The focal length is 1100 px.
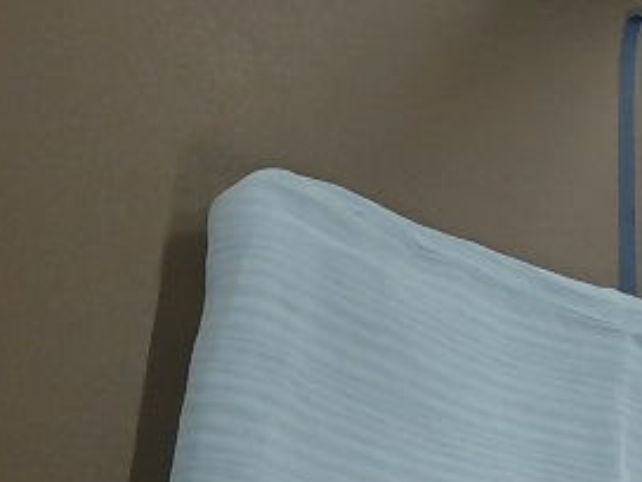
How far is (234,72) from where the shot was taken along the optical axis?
1.217ft

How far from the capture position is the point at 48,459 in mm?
295

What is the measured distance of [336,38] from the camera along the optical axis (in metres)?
0.40

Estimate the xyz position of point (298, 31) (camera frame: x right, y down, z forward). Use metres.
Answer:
(-0.008, -0.075, 0.392)

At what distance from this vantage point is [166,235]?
33.7cm

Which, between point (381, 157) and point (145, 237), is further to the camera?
point (381, 157)

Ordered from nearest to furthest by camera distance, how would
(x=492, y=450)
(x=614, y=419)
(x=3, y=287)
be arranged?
(x=3, y=287), (x=492, y=450), (x=614, y=419)

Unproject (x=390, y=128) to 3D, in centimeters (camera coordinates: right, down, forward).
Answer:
(2.6, -4.1, 40.3)

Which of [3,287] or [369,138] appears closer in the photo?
[3,287]

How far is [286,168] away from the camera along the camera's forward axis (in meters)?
0.37

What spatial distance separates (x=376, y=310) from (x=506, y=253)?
0.07 m

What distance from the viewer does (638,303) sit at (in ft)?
1.45

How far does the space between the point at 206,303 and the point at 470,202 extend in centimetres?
13.0

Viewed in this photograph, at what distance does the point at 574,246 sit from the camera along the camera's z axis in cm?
44.1

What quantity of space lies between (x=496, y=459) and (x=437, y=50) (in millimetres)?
159

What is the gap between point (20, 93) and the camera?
32.2cm

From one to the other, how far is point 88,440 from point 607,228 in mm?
246

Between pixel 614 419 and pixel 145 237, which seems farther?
pixel 614 419

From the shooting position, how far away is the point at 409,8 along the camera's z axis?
1.408ft

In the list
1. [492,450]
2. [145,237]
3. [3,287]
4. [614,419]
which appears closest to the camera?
[3,287]

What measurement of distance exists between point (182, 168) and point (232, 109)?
3.1 cm

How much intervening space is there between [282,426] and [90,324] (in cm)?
6.6

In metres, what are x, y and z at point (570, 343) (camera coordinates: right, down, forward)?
(0.094, 0.039, 0.420)
